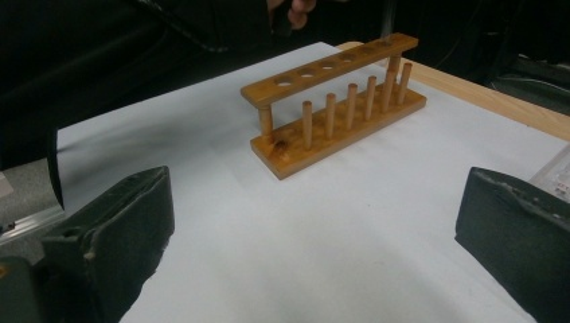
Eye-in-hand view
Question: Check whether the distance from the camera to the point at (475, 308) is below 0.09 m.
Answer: No.

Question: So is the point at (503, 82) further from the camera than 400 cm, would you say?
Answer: No.

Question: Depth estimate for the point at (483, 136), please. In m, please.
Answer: 0.350 m.

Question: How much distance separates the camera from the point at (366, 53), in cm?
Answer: 36.4 cm.

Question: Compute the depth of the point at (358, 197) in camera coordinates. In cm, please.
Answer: 29.4 cm.

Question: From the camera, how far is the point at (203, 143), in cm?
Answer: 38.0 cm.

